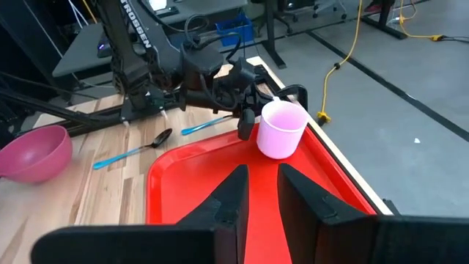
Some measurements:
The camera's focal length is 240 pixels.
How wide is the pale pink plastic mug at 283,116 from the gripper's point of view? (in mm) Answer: roughly 78 millimetres
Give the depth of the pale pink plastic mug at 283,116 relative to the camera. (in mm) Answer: Depth: 482 millimetres.
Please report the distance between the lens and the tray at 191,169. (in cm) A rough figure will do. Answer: Looks like 51 centimetres.
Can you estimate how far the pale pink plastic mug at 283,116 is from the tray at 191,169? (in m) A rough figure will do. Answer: That's roughly 0.22 metres.
